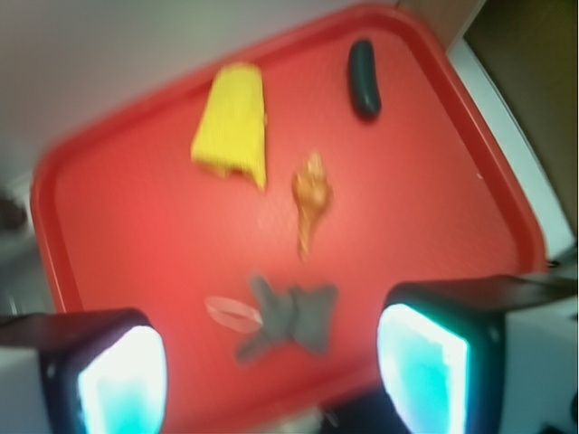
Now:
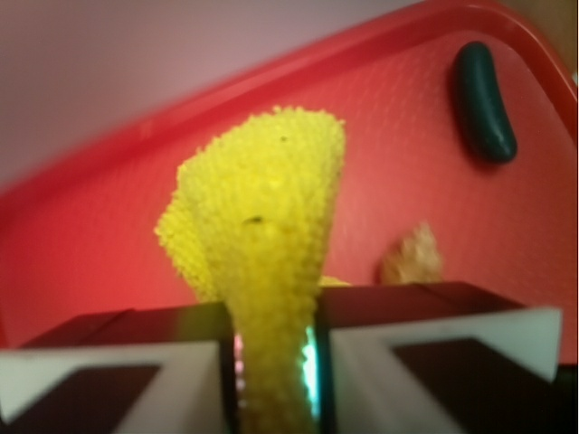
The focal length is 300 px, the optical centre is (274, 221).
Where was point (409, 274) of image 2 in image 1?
[303, 179]
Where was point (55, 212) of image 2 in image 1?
[99, 145]
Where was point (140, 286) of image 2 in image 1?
[151, 189]
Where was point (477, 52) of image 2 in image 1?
[361, 46]
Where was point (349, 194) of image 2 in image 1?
[278, 136]
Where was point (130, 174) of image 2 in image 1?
[147, 122]
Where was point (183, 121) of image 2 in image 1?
[180, 89]
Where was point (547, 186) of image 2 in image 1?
[409, 133]
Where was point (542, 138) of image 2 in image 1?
[410, 102]
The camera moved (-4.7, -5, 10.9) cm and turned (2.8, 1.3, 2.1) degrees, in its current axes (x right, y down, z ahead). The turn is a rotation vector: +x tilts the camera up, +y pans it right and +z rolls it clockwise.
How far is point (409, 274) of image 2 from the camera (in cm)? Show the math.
In image 1: (303, 179)
Lens distortion: small
Without the rotation = (303, 179) rotated by (-2.8, -1.3, -2.1) degrees = (295, 193)
Parallax in x = 295 - 409 = -114 px
Pixels from centre = 295 - 274 = 21 px
Depth = (focal length * move right - pixels from centre * move ahead) / parallax = (300 * (-4.7) - 21 * 10.9) / (-114) = (-1410 - 228.9) / (-114) = -1638.9 / (-114) = 14.4 cm
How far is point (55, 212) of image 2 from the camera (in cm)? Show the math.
In image 1: (99, 145)
Lens distortion: too large to triangulate
Depth by eye ≈ 17.9 cm
